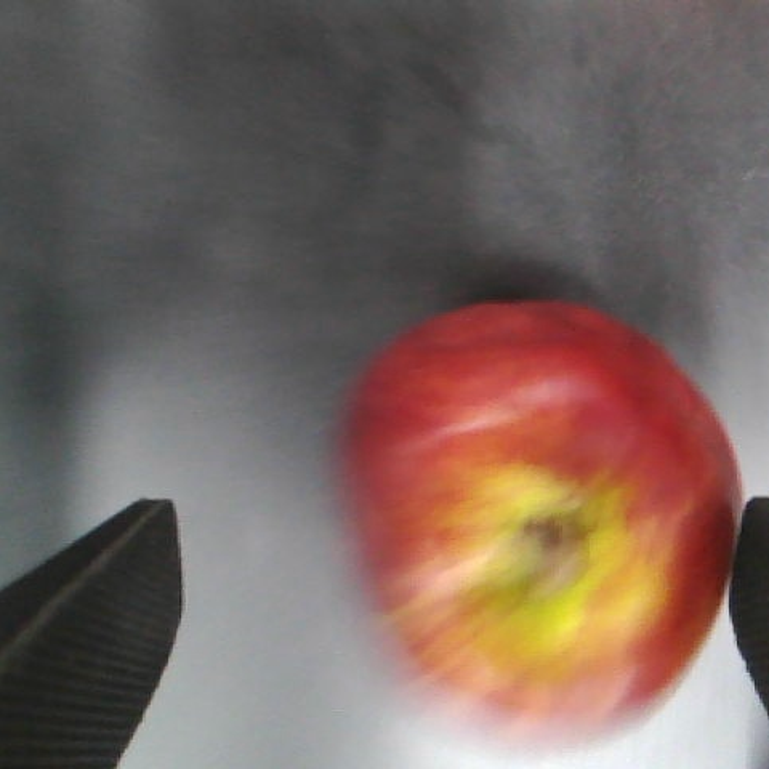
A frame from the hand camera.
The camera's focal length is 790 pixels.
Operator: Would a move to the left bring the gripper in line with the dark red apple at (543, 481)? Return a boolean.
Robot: false
